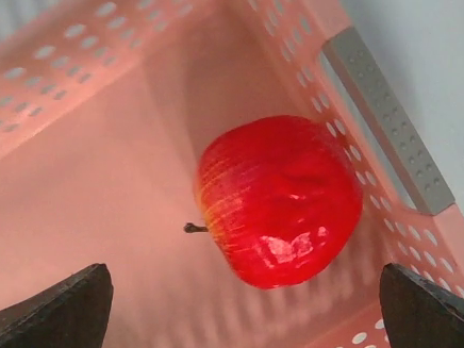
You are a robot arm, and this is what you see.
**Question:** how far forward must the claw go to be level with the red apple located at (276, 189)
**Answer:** 46 mm

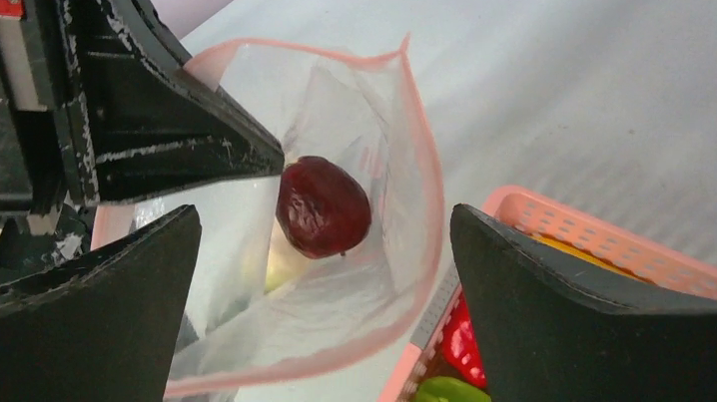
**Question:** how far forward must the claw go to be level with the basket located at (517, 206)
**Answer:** 109 mm

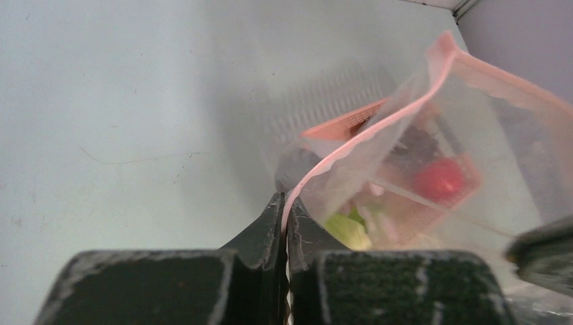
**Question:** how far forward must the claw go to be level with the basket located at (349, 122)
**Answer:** 274 mm

